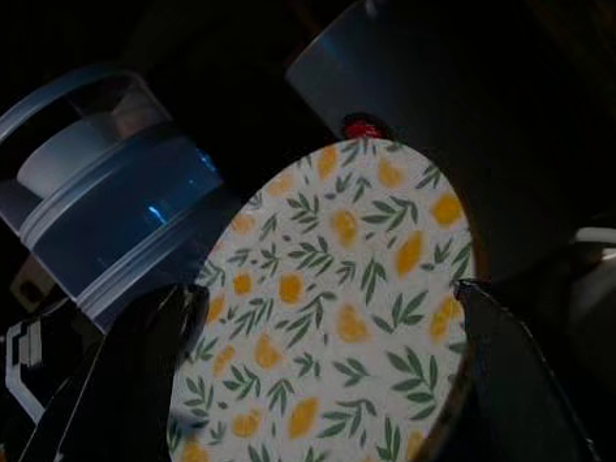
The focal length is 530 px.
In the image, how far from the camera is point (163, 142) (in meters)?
0.468

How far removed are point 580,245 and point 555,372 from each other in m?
0.376

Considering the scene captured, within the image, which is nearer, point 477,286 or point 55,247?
point 477,286

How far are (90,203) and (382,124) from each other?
251mm

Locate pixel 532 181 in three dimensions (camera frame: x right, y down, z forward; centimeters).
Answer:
(17.4, -3.9, 41.8)

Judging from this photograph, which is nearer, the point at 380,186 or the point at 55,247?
the point at 380,186

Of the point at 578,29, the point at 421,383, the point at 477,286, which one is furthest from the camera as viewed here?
the point at 578,29

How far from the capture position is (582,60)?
37.7 cm

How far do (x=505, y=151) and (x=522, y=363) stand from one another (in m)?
0.357

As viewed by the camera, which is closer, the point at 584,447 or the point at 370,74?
the point at 584,447

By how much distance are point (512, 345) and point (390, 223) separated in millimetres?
104

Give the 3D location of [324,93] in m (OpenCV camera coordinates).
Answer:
(0.013, -0.106, 0.404)

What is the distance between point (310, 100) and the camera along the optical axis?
414mm

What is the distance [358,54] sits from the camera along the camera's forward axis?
0.386 metres

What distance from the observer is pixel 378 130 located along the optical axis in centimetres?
39.8

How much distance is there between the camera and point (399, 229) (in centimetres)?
18.3

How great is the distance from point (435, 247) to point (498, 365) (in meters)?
0.061

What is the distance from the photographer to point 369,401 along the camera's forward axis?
0.532 feet

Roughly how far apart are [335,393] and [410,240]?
0.055 m

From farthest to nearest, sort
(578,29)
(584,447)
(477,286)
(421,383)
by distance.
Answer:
(578,29) > (421,383) > (477,286) > (584,447)

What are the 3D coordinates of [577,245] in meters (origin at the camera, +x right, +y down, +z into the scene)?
(0.207, 0.011, 0.414)

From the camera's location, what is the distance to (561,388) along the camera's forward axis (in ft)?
0.252

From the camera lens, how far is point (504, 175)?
408mm
